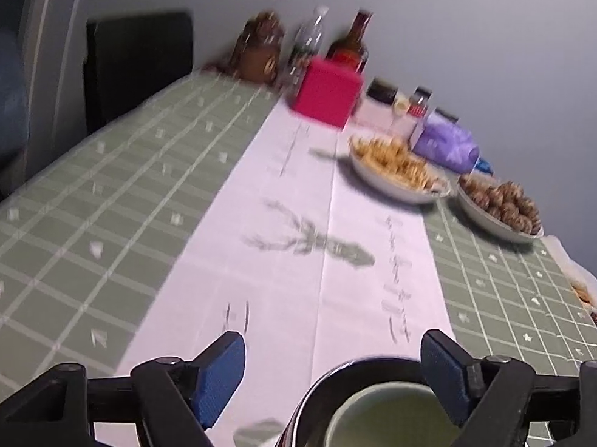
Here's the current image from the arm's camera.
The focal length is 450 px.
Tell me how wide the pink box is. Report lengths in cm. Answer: Roughly 12.2 cm
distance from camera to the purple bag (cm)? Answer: Roughly 100.9 cm
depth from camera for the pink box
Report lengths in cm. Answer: Roughly 92.4 cm
